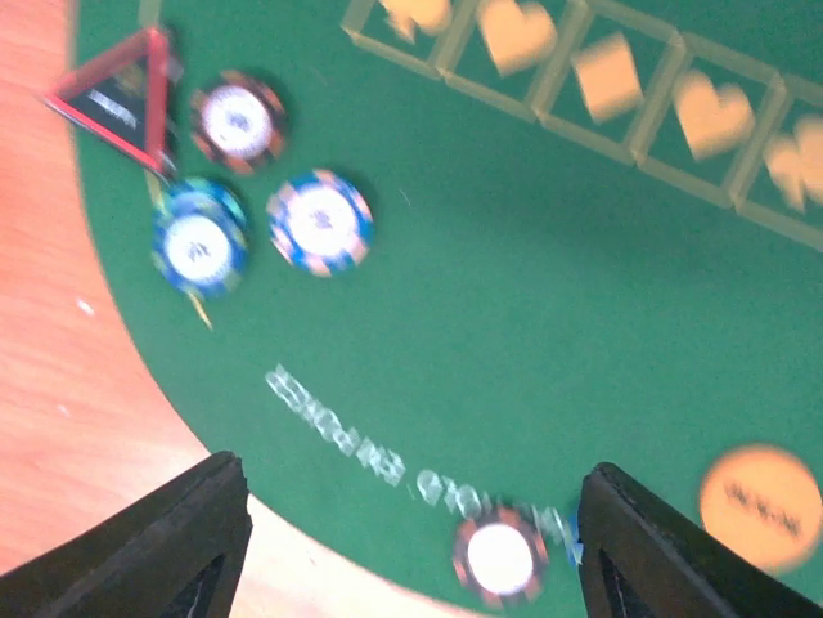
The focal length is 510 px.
Which of the orange disc at 761,505 or the blue disc at 322,224 does not have the other one to its right, from the camera's view?
The orange disc
If this photo were placed immediately to the right of another photo, would the orange disc at 761,505 be closer to the join than to this photo's outer edge?
No
Trimming the picture strip by strip from its bottom, does the blue disc at 322,224 survive longer than the orange disc at 761,505?
Yes
